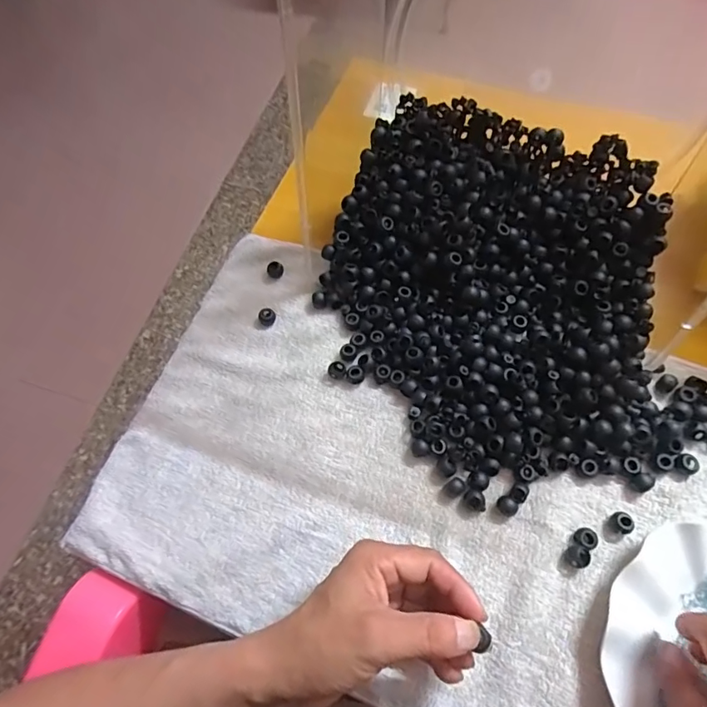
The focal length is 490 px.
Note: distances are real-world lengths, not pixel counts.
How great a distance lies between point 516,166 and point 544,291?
0.360 ft

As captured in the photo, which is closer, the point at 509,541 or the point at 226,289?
the point at 509,541

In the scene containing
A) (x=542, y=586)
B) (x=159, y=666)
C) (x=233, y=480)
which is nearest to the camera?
(x=159, y=666)

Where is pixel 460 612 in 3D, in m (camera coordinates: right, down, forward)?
(0.063, 0.153, 0.286)

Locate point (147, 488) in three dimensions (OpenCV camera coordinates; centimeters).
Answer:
(-16.5, 10.9, 39.0)

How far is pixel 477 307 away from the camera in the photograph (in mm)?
411

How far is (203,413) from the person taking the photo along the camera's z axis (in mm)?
414

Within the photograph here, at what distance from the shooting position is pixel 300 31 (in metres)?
1.349

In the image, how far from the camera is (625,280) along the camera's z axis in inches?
15.87

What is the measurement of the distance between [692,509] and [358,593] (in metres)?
0.257

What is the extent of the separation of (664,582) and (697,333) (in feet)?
0.770

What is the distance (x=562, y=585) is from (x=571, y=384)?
0.480ft

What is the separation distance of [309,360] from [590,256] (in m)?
0.256

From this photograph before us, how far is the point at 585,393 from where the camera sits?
14.52 inches

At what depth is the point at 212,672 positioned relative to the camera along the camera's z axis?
10.88 inches

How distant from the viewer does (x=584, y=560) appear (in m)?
0.340

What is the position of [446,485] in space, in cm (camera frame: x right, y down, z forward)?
(7.1, 10.1, 37.2)

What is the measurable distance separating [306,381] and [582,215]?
27.3cm

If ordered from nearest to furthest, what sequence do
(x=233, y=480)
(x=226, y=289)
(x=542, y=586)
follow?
(x=542, y=586) → (x=233, y=480) → (x=226, y=289)

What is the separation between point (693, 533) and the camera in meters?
0.332

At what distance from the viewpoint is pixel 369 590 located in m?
0.288

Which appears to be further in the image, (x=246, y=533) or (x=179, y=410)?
(x=179, y=410)

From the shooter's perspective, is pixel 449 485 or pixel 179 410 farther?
pixel 179 410
